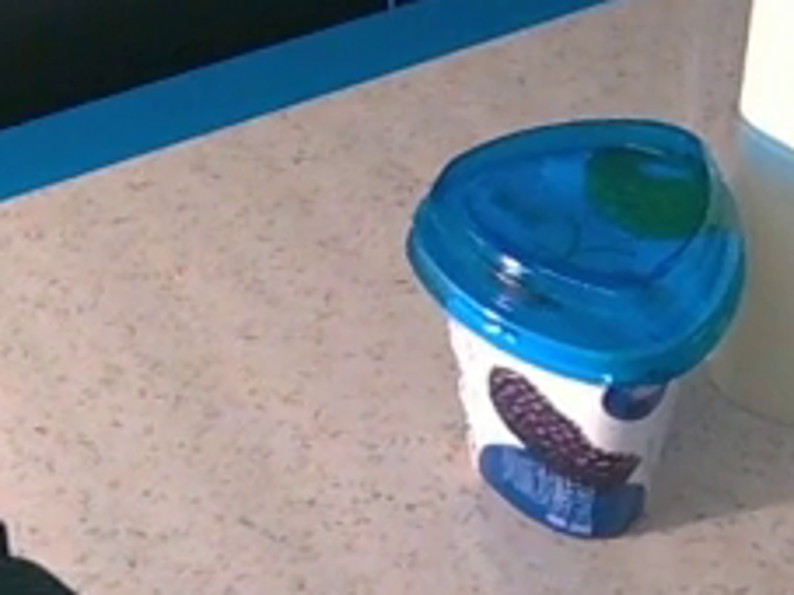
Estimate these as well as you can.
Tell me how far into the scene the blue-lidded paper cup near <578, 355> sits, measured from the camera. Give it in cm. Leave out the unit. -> 37.0
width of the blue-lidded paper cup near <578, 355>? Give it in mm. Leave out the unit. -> 92
